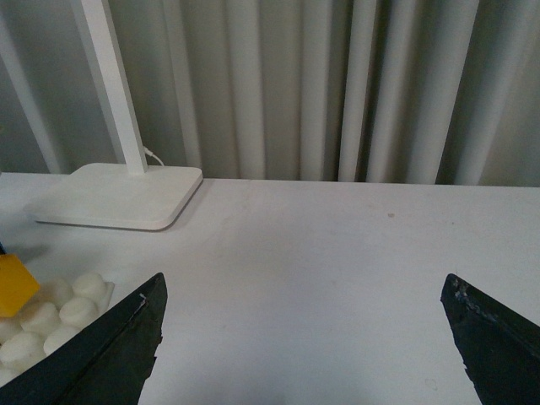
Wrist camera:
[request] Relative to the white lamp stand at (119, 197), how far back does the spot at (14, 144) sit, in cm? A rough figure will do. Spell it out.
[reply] Fifteen centimetres.
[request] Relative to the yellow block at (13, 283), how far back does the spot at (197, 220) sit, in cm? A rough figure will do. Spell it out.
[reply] Twenty centimetres.
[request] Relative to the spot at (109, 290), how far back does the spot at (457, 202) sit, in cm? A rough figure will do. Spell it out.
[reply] Fourteen centimetres.
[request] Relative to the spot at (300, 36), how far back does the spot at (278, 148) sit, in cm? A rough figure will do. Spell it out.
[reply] Ten centimetres.
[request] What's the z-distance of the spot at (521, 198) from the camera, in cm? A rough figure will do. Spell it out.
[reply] Forty-eight centimetres.
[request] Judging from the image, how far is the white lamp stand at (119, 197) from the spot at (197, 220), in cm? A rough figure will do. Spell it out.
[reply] Twelve centimetres.
